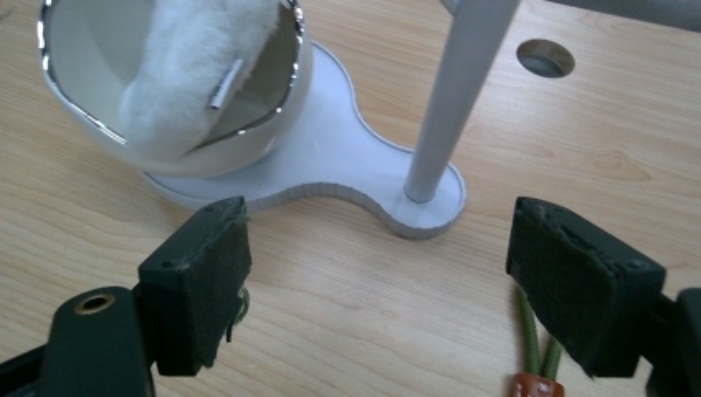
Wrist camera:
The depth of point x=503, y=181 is 25.1 cm.
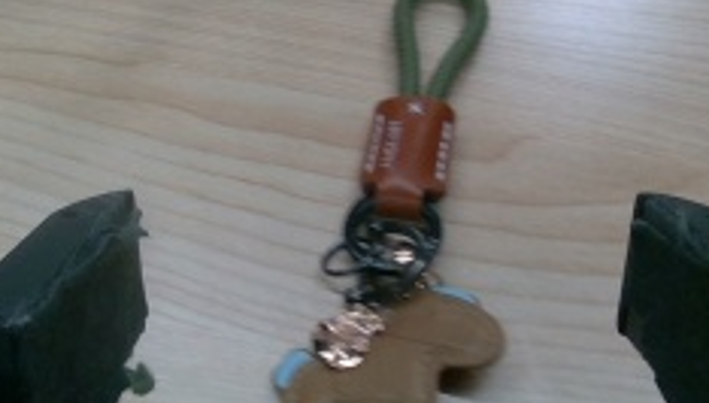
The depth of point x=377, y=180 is 18.6 cm.
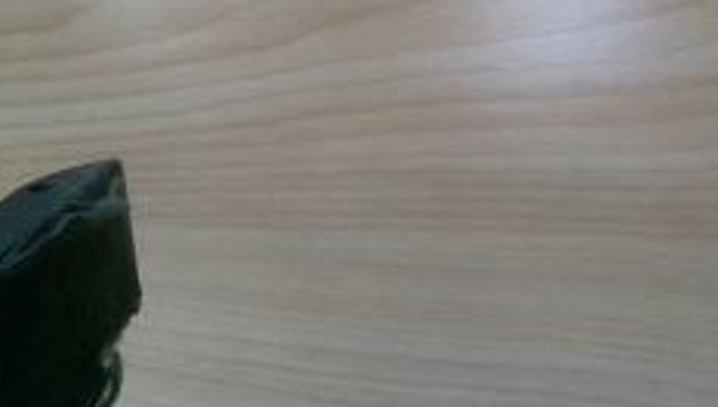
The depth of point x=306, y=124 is 17.7 cm.
